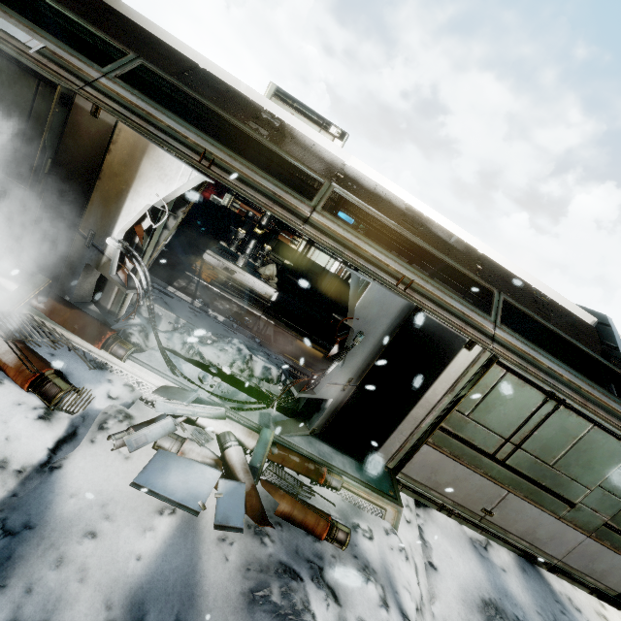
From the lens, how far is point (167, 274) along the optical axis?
28.2 feet

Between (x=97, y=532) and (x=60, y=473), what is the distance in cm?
74

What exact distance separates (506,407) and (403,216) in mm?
4046

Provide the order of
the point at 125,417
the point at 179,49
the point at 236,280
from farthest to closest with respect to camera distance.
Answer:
the point at 236,280, the point at 179,49, the point at 125,417

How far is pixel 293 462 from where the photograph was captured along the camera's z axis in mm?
4434

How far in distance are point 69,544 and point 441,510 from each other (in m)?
5.58

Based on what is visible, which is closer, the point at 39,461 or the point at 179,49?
the point at 39,461

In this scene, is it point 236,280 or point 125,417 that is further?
point 236,280

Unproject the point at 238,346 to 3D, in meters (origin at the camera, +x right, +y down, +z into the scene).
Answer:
(-1.36, 0.68, 5.83)

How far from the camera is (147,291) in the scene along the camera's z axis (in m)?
4.28

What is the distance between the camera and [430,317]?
189 inches

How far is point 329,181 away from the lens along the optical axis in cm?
526

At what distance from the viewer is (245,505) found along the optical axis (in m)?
3.54

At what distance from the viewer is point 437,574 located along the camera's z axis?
460 cm

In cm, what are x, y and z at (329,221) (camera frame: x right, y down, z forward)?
(30, -140, 491)

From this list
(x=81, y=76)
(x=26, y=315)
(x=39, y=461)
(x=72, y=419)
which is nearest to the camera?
(x=39, y=461)

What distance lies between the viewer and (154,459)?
3.53 metres

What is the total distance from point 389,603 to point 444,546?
2083mm

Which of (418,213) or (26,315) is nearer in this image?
(26,315)

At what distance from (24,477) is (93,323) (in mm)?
1996

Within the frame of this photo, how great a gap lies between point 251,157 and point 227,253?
3.56m

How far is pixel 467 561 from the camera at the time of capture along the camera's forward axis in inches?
197

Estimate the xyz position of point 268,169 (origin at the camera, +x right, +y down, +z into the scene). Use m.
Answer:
(-1.42, -4.76, 10.47)
